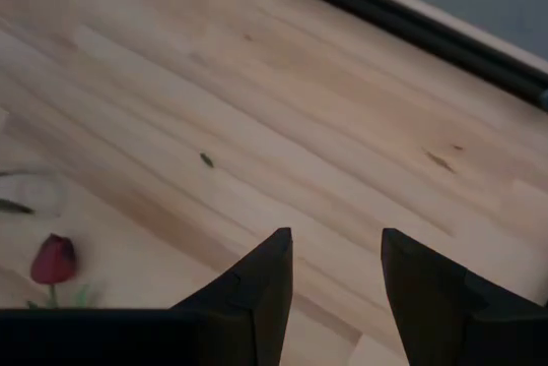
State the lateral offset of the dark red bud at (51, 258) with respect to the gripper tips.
It comes to 24.1 cm to the left.
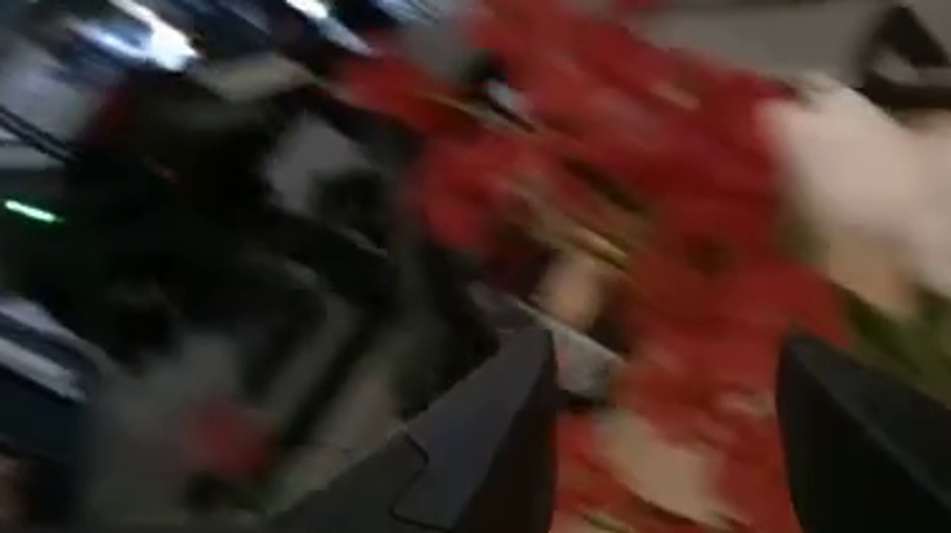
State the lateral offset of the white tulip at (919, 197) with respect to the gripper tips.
It comes to 6.3 cm to the right.
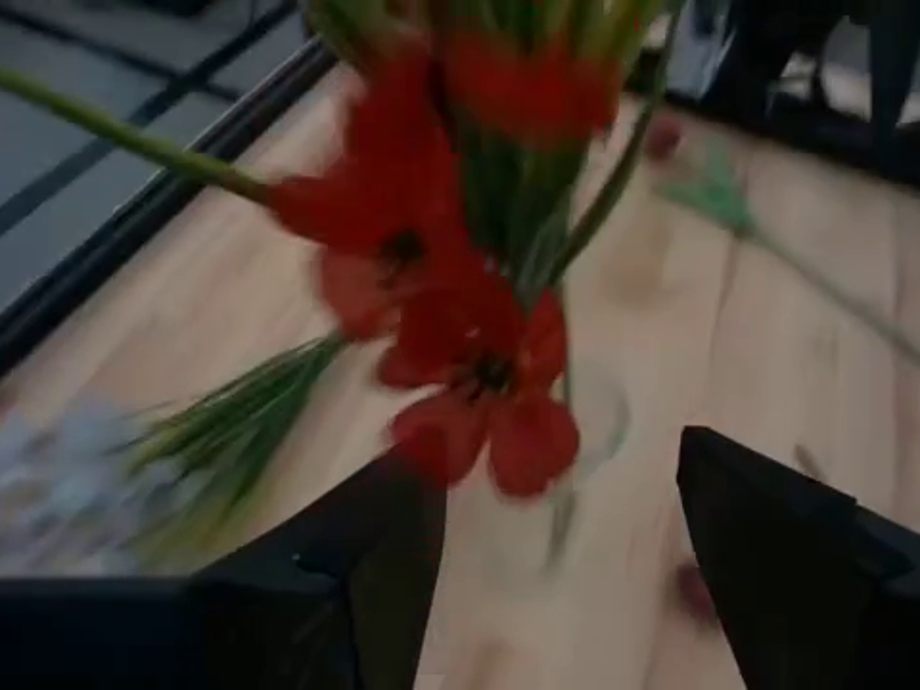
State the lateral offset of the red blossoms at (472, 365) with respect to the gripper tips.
It comes to 1.8 cm to the left.
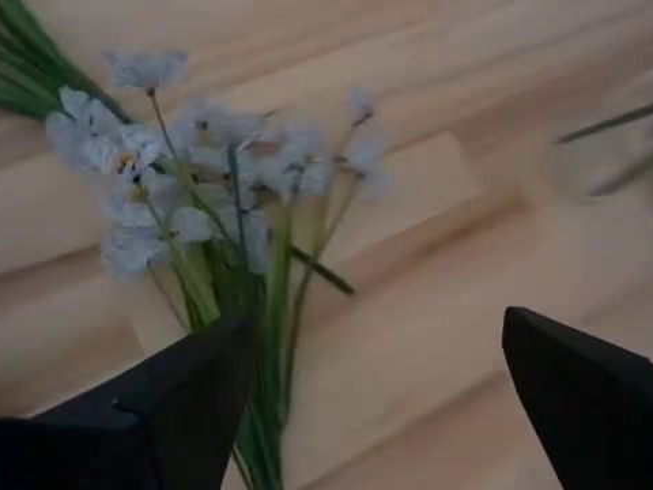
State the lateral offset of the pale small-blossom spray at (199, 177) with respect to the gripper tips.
It comes to 8.7 cm to the left.
